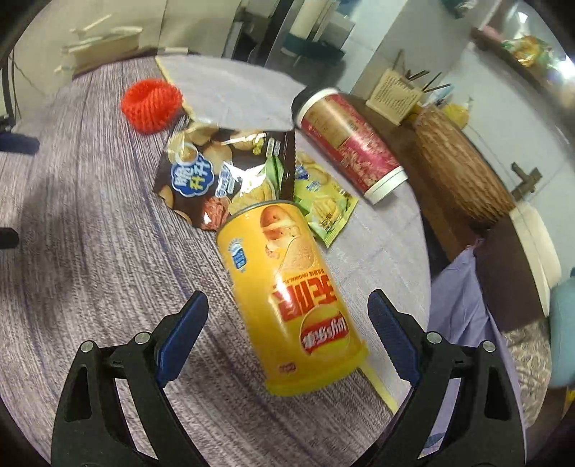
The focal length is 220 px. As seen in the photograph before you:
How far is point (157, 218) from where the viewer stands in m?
0.17

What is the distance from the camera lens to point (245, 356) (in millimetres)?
143

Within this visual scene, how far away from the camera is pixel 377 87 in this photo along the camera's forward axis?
551 millimetres

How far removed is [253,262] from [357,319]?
126 mm

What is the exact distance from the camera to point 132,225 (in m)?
0.16

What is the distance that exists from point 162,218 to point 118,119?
196 mm

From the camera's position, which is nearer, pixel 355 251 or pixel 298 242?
pixel 298 242

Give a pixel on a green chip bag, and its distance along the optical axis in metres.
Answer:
(323, 205), 0.236 metres

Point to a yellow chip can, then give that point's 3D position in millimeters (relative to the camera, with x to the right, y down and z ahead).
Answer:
(288, 298), at (0, 35, 113)

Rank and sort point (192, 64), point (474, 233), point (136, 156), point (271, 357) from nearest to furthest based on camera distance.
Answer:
point (271, 357), point (136, 156), point (192, 64), point (474, 233)

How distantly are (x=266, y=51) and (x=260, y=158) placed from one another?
613 millimetres

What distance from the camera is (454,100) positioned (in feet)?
1.81

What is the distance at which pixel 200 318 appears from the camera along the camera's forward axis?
9.8 centimetres

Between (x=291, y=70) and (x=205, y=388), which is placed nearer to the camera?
(x=205, y=388)

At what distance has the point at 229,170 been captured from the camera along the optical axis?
190mm

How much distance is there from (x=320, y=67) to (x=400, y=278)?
27.51 inches

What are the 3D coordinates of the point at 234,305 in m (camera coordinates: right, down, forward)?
(-0.042, 0.057, 0.161)

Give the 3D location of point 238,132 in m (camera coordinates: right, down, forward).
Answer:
(-0.047, -0.093, 0.188)

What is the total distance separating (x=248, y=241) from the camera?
0.424ft
